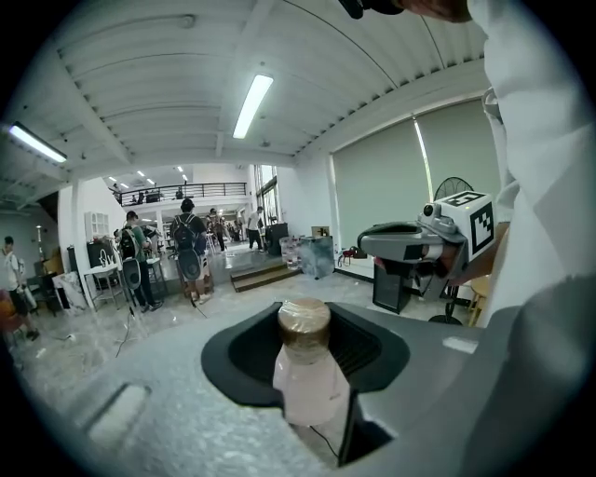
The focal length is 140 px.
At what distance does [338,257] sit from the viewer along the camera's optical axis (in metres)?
2.855

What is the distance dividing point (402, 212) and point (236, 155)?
3372 millimetres

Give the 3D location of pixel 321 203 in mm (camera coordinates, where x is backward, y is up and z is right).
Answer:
(-3033, 733, 511)

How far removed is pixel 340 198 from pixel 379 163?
40.67 inches

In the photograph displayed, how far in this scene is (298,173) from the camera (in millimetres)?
3576

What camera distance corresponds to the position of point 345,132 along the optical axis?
6.861ft

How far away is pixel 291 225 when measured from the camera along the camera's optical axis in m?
4.244

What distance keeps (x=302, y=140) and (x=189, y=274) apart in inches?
130.32

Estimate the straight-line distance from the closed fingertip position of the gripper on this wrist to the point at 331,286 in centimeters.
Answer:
245.2

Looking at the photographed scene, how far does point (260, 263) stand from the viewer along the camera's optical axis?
322.3cm

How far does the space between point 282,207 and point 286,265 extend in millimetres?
2166

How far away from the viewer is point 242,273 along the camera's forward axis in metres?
2.796

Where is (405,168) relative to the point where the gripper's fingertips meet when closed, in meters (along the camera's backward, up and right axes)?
(-1.523, 1.049, 1.541)

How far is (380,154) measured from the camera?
74.71 inches

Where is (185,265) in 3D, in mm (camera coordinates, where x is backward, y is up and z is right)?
(-1798, -450, -1726)

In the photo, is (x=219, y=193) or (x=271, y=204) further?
(x=219, y=193)

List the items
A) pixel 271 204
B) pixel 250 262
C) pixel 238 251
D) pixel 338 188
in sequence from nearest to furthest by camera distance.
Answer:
1. pixel 338 188
2. pixel 250 262
3. pixel 238 251
4. pixel 271 204

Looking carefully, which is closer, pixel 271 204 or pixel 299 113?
pixel 299 113

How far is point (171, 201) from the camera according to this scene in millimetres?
6019

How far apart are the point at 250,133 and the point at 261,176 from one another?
15.296 feet

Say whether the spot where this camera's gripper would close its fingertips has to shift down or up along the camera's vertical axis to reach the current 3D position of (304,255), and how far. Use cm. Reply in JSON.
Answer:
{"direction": "down", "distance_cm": 35.0}

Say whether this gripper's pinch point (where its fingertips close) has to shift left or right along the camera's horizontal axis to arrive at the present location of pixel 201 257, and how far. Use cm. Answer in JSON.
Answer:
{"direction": "left", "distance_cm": 158.7}

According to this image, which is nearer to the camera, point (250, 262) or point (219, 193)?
point (250, 262)

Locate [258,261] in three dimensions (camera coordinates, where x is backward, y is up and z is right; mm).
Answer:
(-3354, -606, -985)

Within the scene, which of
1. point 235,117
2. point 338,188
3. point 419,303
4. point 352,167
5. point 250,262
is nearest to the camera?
point 419,303

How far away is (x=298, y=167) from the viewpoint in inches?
138.28

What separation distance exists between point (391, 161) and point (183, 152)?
3.801m
